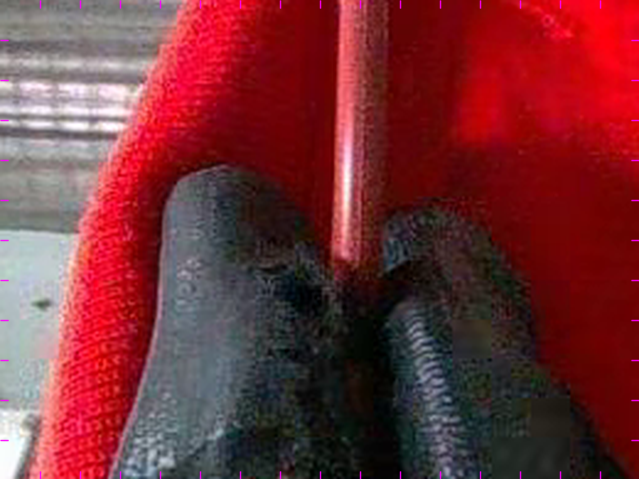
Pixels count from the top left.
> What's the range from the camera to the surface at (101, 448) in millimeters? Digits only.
86
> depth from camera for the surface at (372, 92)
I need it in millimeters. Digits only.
97
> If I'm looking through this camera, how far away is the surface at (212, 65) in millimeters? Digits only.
104
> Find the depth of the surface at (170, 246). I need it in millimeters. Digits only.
84
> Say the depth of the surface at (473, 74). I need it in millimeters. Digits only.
121
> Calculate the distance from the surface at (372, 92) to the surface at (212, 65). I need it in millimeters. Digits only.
18
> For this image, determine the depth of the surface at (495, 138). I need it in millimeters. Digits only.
120
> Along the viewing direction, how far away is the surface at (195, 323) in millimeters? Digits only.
69
